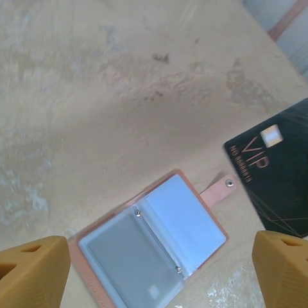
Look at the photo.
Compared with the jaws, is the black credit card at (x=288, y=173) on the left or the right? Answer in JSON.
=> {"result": "right"}
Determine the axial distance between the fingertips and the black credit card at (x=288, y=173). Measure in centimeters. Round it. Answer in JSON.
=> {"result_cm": 6}
